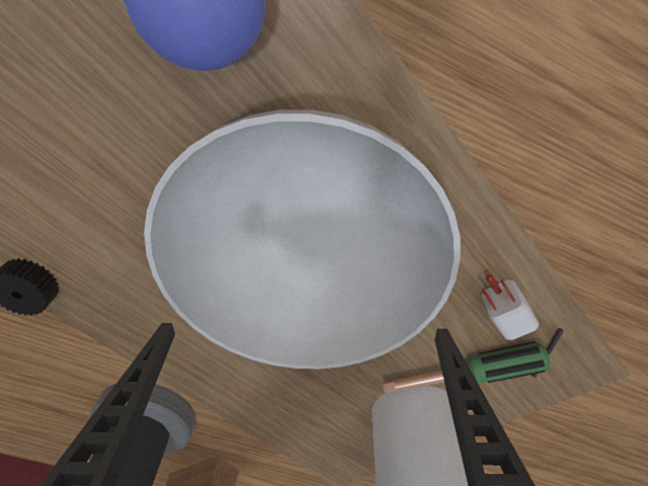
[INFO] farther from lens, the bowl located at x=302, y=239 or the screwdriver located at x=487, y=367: the screwdriver
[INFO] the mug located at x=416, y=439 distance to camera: 319 millimeters
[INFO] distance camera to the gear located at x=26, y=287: 289 millimeters
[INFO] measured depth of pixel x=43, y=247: 290 millimeters
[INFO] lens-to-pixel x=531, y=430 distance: 390 millimeters
